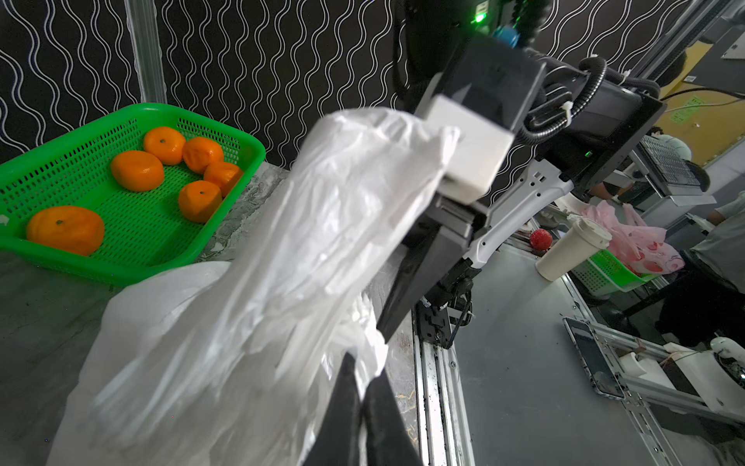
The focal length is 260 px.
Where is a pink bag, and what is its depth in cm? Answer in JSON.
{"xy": [640, 248], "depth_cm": 99.5}
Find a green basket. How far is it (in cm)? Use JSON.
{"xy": [60, 173], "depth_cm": 39.9}
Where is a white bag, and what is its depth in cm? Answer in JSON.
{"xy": [368, 186], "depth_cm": 6.9}
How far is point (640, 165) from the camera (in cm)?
51.6
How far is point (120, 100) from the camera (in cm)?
60.4
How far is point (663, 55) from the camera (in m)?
0.486
